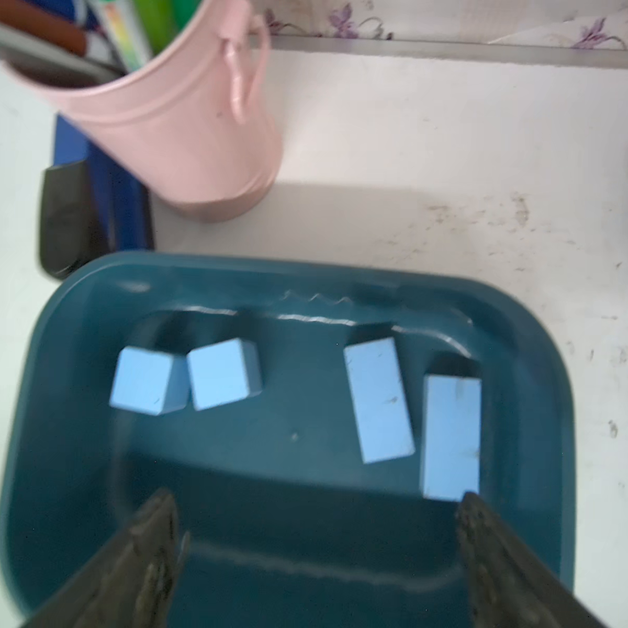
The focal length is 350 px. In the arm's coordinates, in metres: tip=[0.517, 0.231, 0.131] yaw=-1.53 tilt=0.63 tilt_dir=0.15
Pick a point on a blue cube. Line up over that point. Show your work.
Blue cube: at (150, 387)
Going straight down, the gripper lands at: (336, 437)
Offset right in the image ≈ -0.100 m
Offset up in the image ≈ 0.028 m
Image right, in the arm's axes = (cos(yaw), sin(yaw)) = (cos(-1.53), sin(-1.53)) = (0.041, -0.999)
Image up, in the arm's axes = (-sin(yaw), cos(yaw)) = (0.999, 0.041)
Move = offset right × image right + offset up × image up = -0.100 × (0.041, -0.999) + 0.028 × (0.999, 0.041) = (0.024, 0.101) m
Target = tip + move = (0.517, 0.231) + (0.024, 0.101) = (0.541, 0.332) m
Distance to move = √(0.024² + 0.101²) = 0.104 m
Lined up already (within 0.02 m)? 0.104 ≥ 0.02, so no
